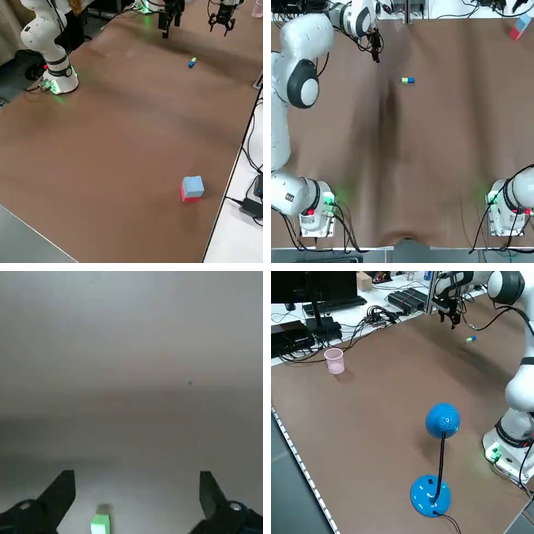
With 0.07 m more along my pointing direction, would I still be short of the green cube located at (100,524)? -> Yes
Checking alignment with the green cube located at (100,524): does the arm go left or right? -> Left, judging by the image.
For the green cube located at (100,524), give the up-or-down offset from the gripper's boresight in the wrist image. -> 0.132 m down relative to the gripper axis.
